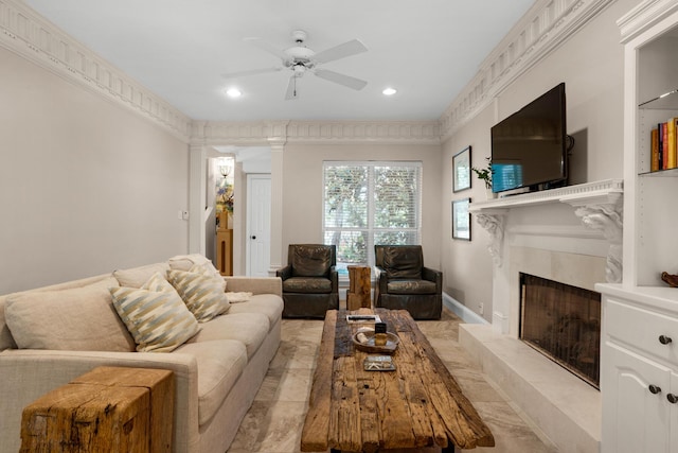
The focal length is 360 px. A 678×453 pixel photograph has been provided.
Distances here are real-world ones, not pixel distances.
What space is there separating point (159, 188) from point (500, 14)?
4129mm

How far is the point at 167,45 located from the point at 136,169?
155cm

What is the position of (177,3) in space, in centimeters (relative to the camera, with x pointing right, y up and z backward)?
(-114, 157, -254)

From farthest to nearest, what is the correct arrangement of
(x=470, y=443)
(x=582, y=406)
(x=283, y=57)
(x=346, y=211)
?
(x=346, y=211) > (x=283, y=57) > (x=582, y=406) > (x=470, y=443)

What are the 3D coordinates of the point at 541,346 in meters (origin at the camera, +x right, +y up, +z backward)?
(1.49, -0.88, -2.64)

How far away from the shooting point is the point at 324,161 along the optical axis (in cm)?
546

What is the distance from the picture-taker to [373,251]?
552 cm

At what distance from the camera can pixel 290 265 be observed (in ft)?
16.3

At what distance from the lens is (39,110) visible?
2807 mm

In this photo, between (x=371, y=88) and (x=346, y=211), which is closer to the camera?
(x=371, y=88)

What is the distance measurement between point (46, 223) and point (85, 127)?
0.98 meters

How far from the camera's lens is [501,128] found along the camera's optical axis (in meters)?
2.92

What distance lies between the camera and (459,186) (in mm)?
4590

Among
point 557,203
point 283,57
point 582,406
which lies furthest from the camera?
point 283,57

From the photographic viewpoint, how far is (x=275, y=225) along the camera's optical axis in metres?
5.46

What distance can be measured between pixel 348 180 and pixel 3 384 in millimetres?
4528

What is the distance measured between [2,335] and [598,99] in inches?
126

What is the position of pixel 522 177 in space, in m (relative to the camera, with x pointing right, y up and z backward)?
(1.32, 0.35, -2.59)

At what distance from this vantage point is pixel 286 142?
214 inches

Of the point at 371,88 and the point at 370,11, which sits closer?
the point at 370,11

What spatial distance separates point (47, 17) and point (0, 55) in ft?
1.69

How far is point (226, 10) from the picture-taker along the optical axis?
2609 millimetres

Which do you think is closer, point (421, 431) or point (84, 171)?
point (421, 431)
